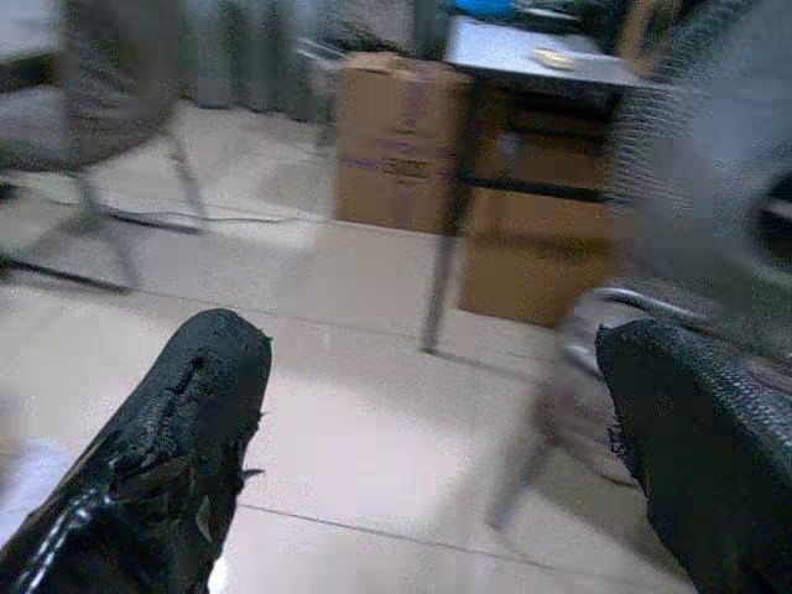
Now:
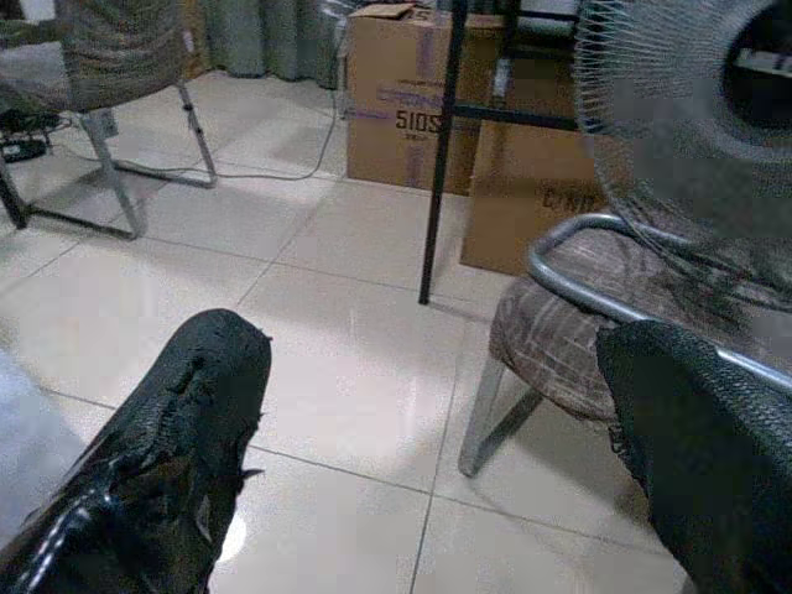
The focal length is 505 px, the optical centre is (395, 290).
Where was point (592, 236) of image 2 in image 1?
[614, 311]
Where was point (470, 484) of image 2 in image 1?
[503, 538]
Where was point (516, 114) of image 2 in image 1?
[524, 184]
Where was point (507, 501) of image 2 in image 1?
[536, 552]
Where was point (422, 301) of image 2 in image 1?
[427, 350]
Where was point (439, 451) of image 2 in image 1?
[466, 505]
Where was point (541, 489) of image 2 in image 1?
[564, 537]
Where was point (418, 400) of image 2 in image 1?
[439, 454]
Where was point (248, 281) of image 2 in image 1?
hidden
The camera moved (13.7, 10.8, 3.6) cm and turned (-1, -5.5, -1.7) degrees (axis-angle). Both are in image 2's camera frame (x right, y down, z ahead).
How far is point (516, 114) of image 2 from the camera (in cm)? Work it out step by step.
Match in image 1: (524, 184)
Lens distortion: small
Without the rotation = (524, 184) rotated by (1, 5.5, 1.7) degrees = (581, 176)
Disparity in x = 581 - 516 = 65 px
Pixels from centre = 581 - 395 = 186 px
Depth = (focal length * move right - pixels from centre * move ahead) / disparity = (505 * 13.7 - 186 * 3.6) / 65 = (6918.5 - 669.6) / 65 = 6248.9 / 65 = 96.1 cm
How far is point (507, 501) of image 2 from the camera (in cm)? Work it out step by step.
Match in image 1: (536, 552)
Lens distortion: small
Without the rotation = (536, 552) rotated by (1, 5.5, 1.7) degrees = (580, 554)
Disparity in x = 580 - 507 = 73 px
Pixels from centre = 580 - 395 = 185 px
Depth = (focal length * move right - pixels from centre * move ahead) / disparity = (505 * 13.7 - 185 * 3.6) / 73 = (6918.5 - 666) / 73 = 6252.5 / 73 = 85.7 cm
